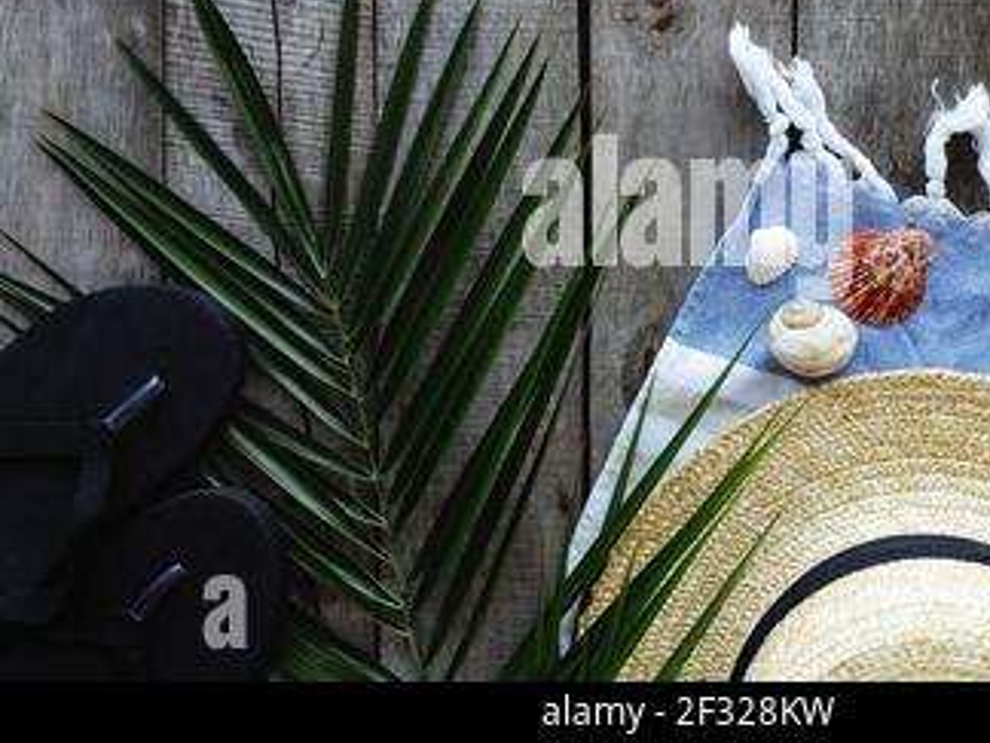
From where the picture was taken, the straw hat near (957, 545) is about 4.5 feet away.
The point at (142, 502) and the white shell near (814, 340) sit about 1.2 feet from each other.
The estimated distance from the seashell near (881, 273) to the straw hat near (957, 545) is 0.6 feet.
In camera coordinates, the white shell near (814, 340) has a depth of 4.8 feet.
